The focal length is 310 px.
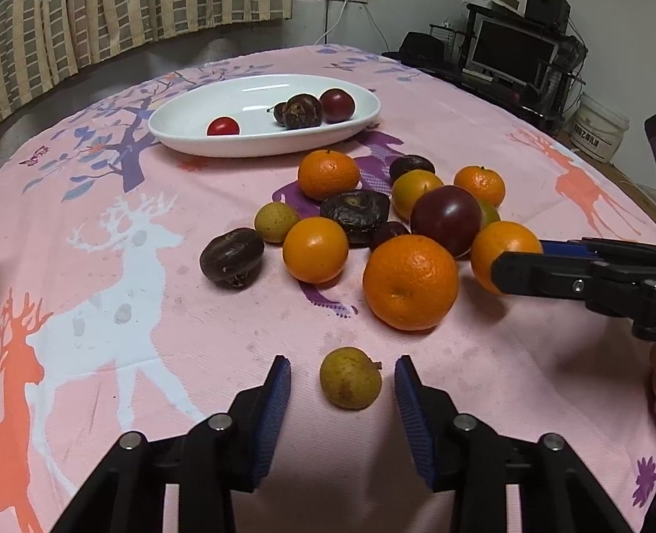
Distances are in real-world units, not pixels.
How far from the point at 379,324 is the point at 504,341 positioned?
7.0cm

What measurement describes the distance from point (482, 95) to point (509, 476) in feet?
4.154

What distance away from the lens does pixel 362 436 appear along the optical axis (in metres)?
0.114

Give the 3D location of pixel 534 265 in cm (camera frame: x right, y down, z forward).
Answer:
(8.6, -0.2, 10.7)

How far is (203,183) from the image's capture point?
0.230m

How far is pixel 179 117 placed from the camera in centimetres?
31.1

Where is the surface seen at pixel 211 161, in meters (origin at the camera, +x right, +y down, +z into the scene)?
(-0.108, -0.098, 0.258)

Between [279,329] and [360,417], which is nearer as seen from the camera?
[360,417]

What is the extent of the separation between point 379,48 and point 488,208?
142.5 centimetres

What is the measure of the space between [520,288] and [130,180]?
1.035 ft

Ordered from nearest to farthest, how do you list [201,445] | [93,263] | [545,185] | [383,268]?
[201,445], [383,268], [93,263], [545,185]

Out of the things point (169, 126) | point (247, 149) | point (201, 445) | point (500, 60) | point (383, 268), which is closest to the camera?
point (201, 445)

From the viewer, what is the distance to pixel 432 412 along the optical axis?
80mm

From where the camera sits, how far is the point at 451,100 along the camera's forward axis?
0.417m

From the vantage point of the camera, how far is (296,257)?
0.154 m

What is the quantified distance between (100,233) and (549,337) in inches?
12.74

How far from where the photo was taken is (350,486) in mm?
99

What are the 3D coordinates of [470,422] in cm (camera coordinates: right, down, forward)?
(3.9, 4.3, 7.0)

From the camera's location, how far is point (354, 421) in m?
0.118

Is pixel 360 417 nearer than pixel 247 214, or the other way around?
pixel 360 417

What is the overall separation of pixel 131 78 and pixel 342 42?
87.4 cm

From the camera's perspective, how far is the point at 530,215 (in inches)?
8.90

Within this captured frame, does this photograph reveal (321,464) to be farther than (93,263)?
No
